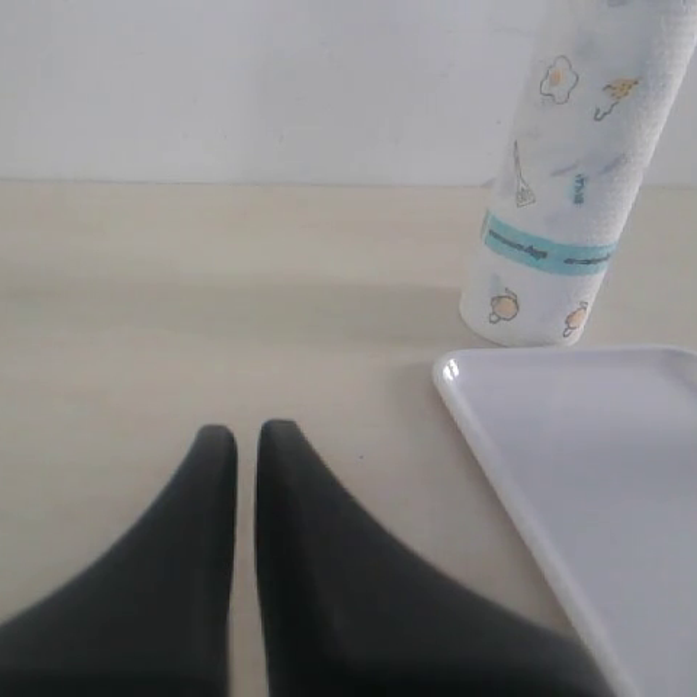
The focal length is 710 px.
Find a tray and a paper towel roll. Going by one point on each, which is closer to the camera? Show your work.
Tray: pixel (597, 494), depth ≈ 35.4 cm
Paper towel roll: pixel (569, 189), depth ≈ 41.8 cm
Comparison: 35.4 < 41.8
Answer: tray
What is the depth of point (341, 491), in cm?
9.1
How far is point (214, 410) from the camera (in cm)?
39.2
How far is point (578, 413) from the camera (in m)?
0.407
